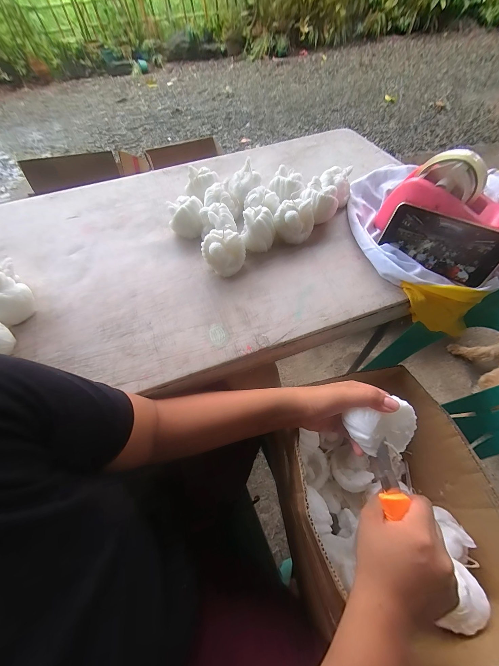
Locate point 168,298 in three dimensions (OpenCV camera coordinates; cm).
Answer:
(-12.8, -5.5, 38.6)

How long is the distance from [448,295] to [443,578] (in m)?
0.33

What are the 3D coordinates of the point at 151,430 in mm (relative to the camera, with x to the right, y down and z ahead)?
(-119, 118, 295)

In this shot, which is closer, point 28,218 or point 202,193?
point 202,193

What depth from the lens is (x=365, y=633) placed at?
20.8cm

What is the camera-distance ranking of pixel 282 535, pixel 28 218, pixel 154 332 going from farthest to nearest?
pixel 282 535, pixel 28 218, pixel 154 332

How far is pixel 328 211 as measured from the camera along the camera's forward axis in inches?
17.30

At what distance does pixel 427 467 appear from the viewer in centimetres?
38.1

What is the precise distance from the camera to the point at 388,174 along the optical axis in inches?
18.74

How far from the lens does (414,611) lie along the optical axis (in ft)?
0.68

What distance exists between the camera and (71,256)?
44.8 centimetres

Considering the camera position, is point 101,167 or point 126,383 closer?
point 126,383

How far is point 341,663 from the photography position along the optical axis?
20.4 cm

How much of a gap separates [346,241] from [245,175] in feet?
0.75

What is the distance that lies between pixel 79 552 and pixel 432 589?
0.29m

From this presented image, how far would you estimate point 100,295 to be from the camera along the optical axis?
0.40 metres

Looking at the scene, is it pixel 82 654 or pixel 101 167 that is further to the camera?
pixel 101 167

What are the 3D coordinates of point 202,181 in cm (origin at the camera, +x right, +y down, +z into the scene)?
(-9.1, -29.3, 47.1)

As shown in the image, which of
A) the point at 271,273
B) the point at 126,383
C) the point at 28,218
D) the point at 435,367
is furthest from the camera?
the point at 435,367

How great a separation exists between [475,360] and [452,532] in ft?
3.25

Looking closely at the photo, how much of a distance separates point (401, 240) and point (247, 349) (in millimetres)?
304

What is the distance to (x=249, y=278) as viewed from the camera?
0.40 m

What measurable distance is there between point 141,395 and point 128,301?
0.16 meters
